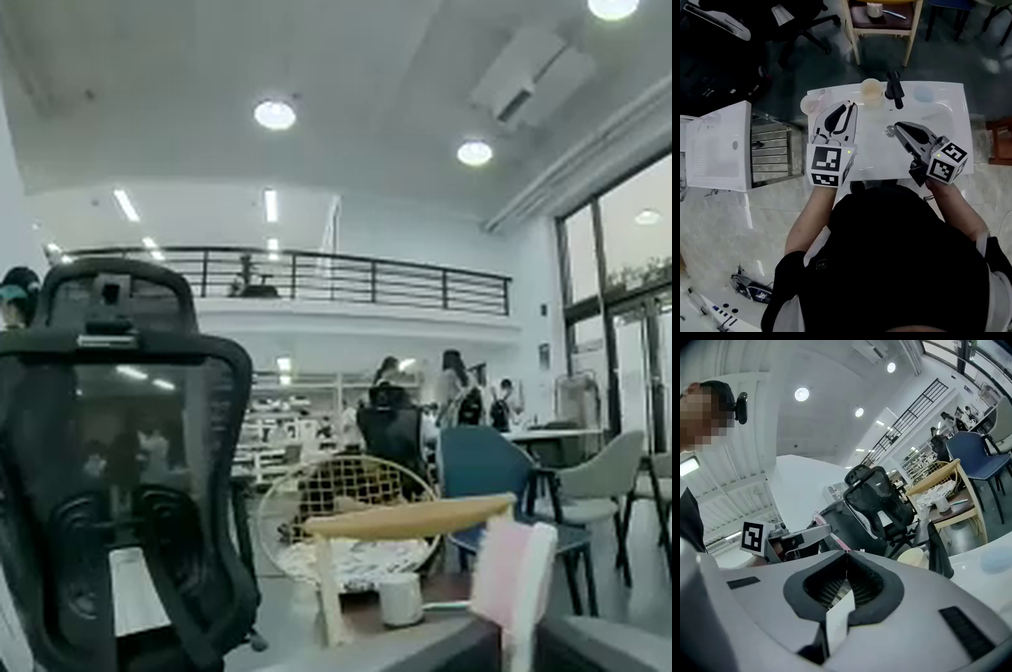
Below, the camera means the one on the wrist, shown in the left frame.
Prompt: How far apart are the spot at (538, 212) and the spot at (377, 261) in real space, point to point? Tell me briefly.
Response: About 2.78 meters apart.

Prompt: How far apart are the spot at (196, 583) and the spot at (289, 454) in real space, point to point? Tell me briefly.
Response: About 5.29 meters apart.

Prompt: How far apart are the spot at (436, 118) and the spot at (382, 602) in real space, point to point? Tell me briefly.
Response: About 6.47 meters apart.

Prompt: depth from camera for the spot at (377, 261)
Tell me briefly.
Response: Roughly 6.47 meters.

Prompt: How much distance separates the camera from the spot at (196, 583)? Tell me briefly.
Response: Roughly 0.77 meters.

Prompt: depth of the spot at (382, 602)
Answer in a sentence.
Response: The spot at (382, 602) sits about 0.66 meters away.

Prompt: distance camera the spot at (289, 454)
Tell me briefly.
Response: Roughly 5.90 meters.

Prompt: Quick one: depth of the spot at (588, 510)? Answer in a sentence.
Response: I'd estimate 1.20 meters.

